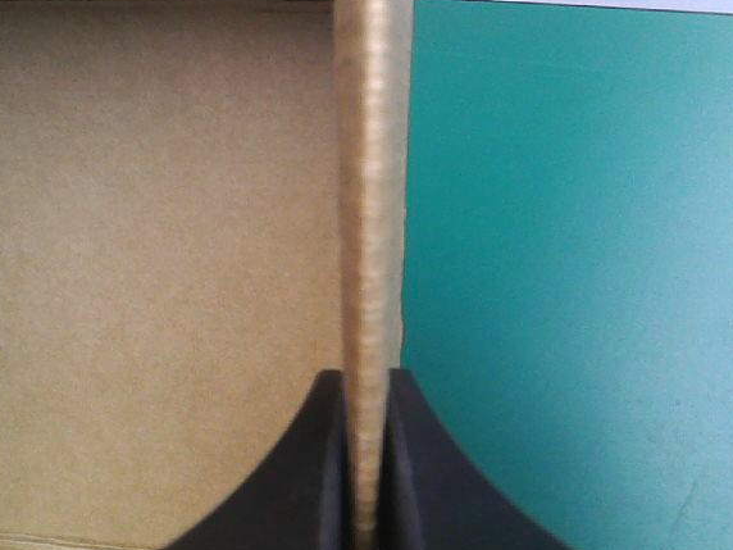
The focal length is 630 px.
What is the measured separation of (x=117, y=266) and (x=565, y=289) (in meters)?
0.263

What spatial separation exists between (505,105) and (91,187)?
0.324m

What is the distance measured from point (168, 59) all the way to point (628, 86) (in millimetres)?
329

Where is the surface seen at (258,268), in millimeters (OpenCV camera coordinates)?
(-32, -2, 187)

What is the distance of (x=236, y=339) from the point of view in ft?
0.630

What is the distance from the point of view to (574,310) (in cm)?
36.6

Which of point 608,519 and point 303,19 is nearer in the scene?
point 303,19

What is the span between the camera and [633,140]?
0.393m

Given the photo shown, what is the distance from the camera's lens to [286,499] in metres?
0.077

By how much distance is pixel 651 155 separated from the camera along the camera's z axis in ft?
1.262

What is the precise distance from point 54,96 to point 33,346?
0.078 m

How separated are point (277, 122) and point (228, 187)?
2.4 cm

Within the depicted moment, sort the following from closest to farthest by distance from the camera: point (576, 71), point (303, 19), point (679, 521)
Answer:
point (303, 19), point (679, 521), point (576, 71)

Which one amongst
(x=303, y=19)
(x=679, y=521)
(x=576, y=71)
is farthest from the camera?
(x=576, y=71)

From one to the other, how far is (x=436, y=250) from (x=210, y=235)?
0.247 meters

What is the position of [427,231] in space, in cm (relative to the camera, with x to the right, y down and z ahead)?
(4.1, -2.9, 42.4)

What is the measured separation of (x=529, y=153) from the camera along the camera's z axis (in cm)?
41.9

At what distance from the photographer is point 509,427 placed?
35.4 cm

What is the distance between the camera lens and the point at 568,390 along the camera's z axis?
350mm

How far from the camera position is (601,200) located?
0.385m

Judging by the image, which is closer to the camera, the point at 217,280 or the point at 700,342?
the point at 217,280

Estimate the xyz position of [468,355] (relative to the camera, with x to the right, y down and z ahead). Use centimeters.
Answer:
(6.0, 4.8, 37.9)

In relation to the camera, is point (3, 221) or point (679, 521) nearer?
point (3, 221)
